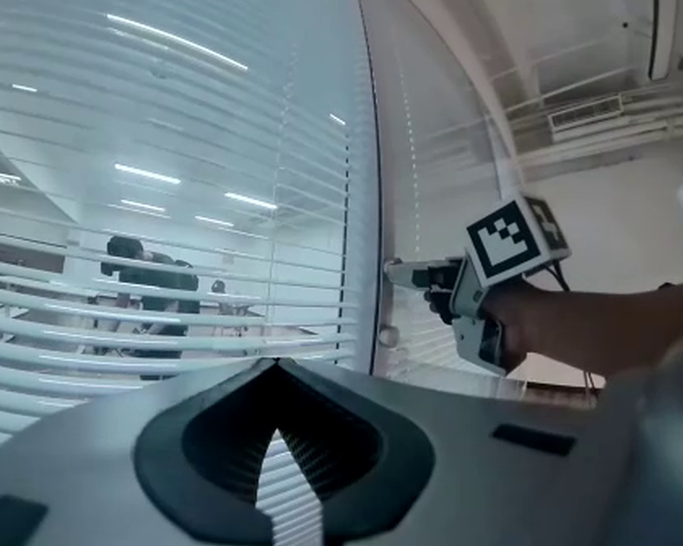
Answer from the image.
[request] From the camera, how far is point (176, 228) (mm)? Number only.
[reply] 178
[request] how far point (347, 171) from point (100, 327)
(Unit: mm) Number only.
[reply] 332
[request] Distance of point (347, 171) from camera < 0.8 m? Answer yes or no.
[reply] Yes.
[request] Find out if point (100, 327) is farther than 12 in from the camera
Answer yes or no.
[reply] No.
